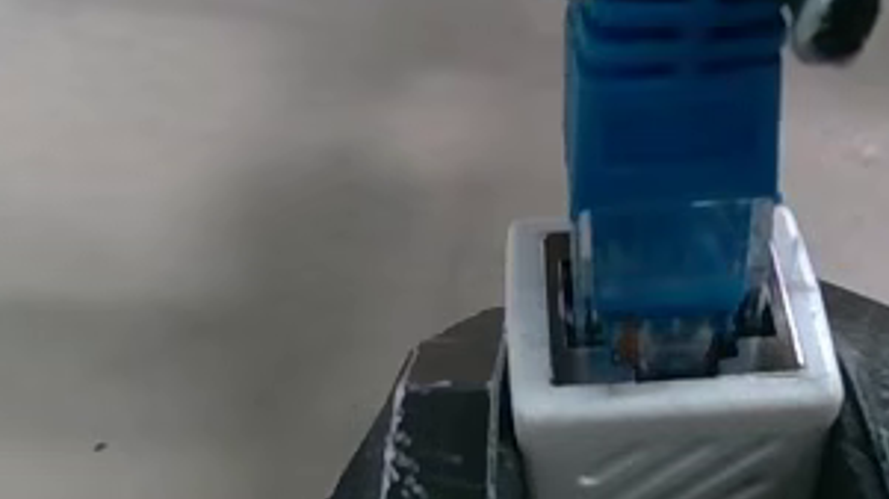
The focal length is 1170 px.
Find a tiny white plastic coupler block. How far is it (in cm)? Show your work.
Position in the image: (671, 485)
Edge pixels: (522, 450), (825, 433)
Size in the image = sqrt((825 - 522)^2 + (450 - 433)^2) = 303 px
True size ≈ 1.9 cm
Distance = focal length * true size / size in the image = 1170 * 1.9 / 303 = 7.3 cm
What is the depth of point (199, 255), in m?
0.113
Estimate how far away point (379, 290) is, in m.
0.110
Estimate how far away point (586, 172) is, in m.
0.070
